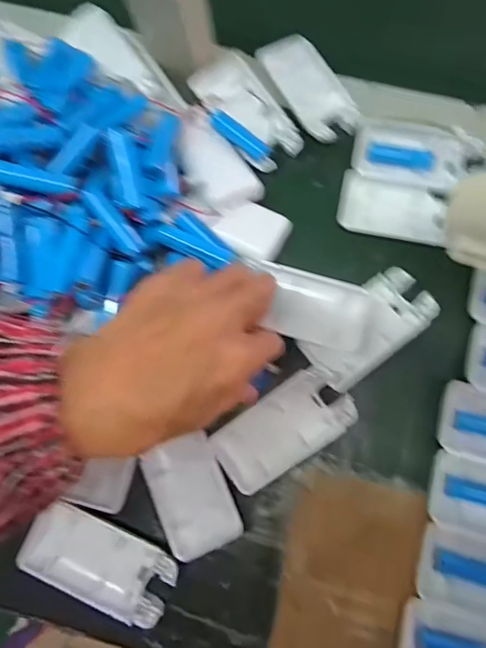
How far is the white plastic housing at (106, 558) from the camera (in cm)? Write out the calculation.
Edge pixels: (24, 537), (164, 608)
True span ≈ 10.1 cm
Span in the image = sqrt((164 - 24)^2 + (608 - 537)^2) = 157 px
Focal length ≈ 440 px
Distance from the camera = focal length * true span / span in the image = 440 * 10.1 / 157 = 28.3 cm
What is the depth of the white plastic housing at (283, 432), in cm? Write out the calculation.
Edge pixels: (230, 480), (348, 394)
True span ≈ 9.5 cm
Span in the image = sqrt((348 - 230)^2 + (480 - 394)^2) = 146 px
Distance from the camera = focal length * true span / span in the image = 440 * 9.5 / 146 = 28.6 cm
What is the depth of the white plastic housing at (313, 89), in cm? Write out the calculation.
Edge pixels: (284, 37), (352, 134)
True span ≈ 9.3 cm
Span in the image = sqrt((352 - 284)^2 + (134 - 37)^2) = 118 px
Distance from the camera = focal length * true span / span in the image = 440 * 9.3 / 118 = 34.7 cm
